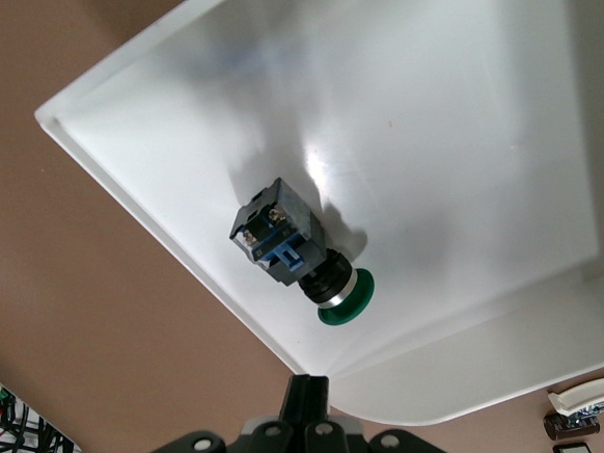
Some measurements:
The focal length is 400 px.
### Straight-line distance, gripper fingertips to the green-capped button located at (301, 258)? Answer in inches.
2.5

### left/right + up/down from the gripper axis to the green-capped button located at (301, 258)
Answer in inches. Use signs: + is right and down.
(-0.2, -2.1)

